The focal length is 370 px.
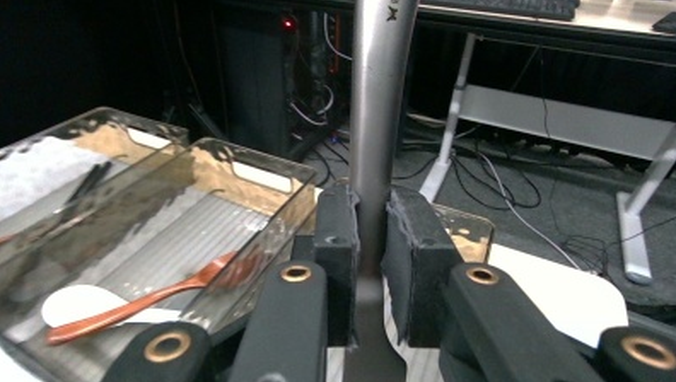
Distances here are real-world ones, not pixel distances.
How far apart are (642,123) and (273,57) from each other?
1.355 m

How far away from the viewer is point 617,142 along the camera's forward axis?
1.423 metres

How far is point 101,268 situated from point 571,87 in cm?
178.2

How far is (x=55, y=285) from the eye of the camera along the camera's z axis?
1.078ft

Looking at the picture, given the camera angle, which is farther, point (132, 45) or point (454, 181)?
point (454, 181)

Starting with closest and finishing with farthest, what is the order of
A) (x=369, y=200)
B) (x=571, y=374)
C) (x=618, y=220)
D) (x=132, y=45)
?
(x=571, y=374) < (x=369, y=200) < (x=132, y=45) < (x=618, y=220)

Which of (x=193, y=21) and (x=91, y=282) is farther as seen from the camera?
(x=193, y=21)

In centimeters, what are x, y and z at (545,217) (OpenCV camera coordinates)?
(81.5, 10.4, 146.9)

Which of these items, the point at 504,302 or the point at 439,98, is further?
the point at 439,98

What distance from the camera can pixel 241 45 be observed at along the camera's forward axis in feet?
4.318

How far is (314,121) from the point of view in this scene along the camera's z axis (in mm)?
1692

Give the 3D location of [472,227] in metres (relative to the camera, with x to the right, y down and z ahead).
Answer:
(0.121, 0.033, 0.338)

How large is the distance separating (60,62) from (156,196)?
0.879 meters

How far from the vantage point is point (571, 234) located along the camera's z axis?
1.397m

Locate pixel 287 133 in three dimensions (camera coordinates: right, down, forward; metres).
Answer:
(-0.205, -0.233, 1.507)

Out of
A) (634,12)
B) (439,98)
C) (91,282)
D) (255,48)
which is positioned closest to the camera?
(91,282)

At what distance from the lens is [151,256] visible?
1.255 ft

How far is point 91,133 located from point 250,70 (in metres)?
0.959

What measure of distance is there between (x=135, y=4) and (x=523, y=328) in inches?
55.75

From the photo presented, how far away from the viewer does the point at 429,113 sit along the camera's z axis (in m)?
2.014

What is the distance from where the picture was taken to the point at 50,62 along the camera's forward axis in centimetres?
96.4

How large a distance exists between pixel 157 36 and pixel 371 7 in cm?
135.4

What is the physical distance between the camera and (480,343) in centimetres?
5.7
